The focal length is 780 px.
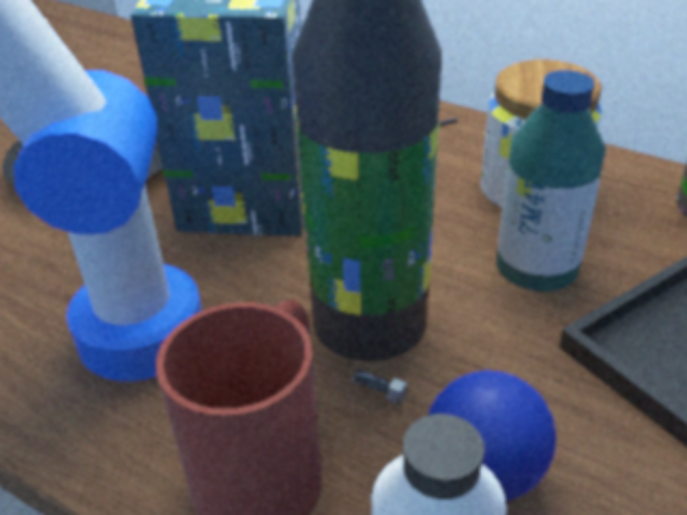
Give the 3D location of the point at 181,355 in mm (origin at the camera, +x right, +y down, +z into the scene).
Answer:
(-78, 47, 376)

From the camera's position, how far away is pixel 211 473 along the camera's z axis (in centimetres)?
35.8

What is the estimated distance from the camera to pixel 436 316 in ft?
1.695

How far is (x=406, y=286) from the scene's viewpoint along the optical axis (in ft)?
1.496

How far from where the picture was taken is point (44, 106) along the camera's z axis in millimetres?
379

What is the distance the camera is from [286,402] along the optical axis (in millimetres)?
339

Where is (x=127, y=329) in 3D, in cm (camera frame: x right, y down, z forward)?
(-12.9, 4.3, 46.5)

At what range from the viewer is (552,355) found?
1.595 ft

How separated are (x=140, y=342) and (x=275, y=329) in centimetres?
11.5

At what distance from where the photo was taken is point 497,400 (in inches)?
14.69

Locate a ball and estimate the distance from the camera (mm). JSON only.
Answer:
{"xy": [505, 425], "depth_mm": 366}

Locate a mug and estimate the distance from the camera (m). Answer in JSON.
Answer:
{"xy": [252, 447], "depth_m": 0.344}

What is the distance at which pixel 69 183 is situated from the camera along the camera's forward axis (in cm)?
39.3
